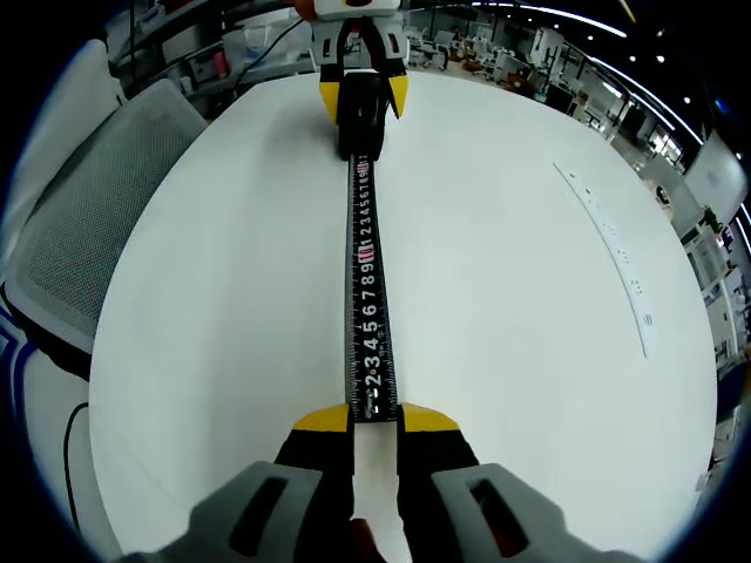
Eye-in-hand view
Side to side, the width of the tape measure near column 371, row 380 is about 2 centimetres.
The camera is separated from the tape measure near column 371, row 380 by 12 centimetres.
